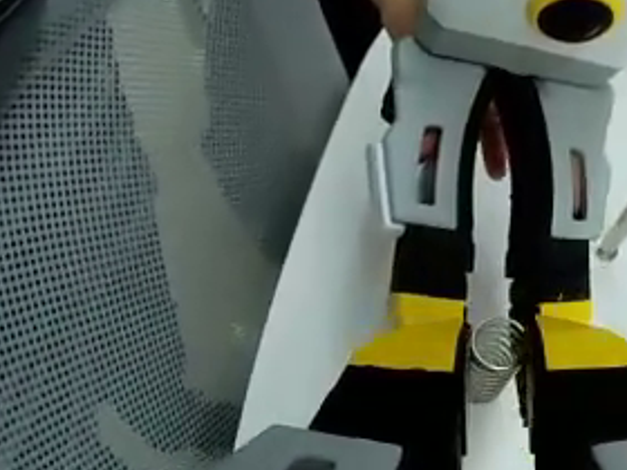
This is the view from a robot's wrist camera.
How far is the surface at (328, 66) from me, looking through this camera? No need to be exact. -> 14 in.
how much deeper in the frame is the surface at (321, 119) than the surface at (504, 189)
No need to be exact. -> 2 in.
Tell me the distance from the viewpoint to the surface at (171, 193). No need to be exact. -> 10 in.
Does the spring at pixel (493, 354) lie beyond 3 in of the camera? (Y/N) -> Y.
Can you tell me which is farther away, the surface at (216, 254) or the surface at (310, 124)? -> The surface at (310, 124).
The surface at (200, 233) is how far from the camera? No need to be exact. -> 11 in.
What's the as-the-crow-flies distance from the surface at (321, 119) to the spring at pixel (493, 354)? No need to be exact. -> 10 in.
